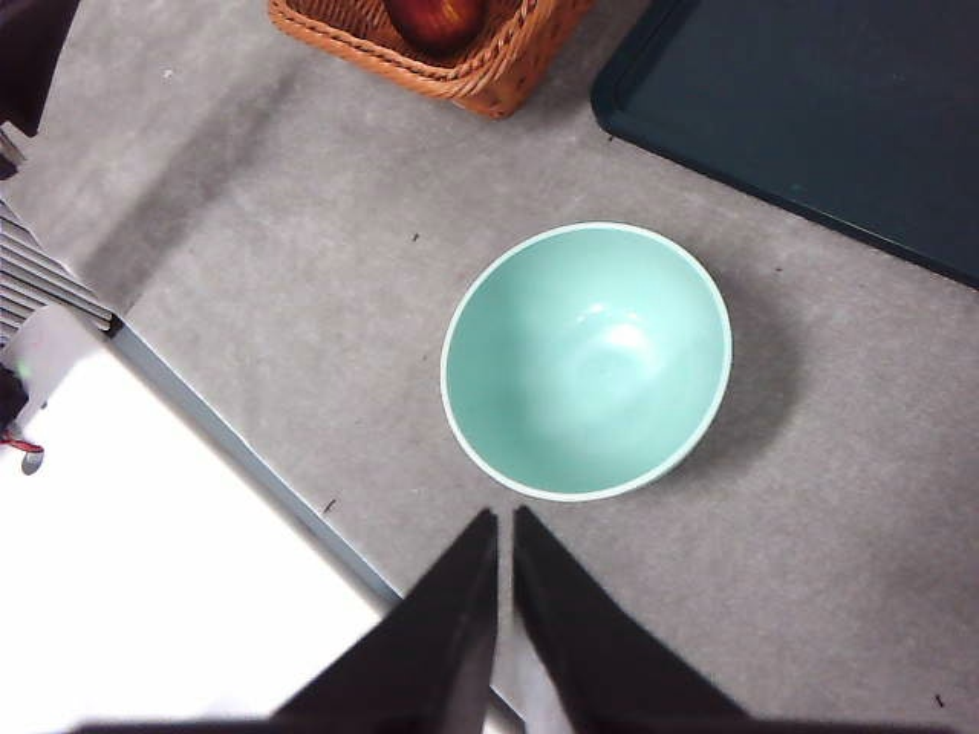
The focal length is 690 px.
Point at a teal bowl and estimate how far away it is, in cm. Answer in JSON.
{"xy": [586, 360], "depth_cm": 33.3}
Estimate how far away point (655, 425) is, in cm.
30.5
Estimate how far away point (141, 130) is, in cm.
52.8
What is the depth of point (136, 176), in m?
0.511
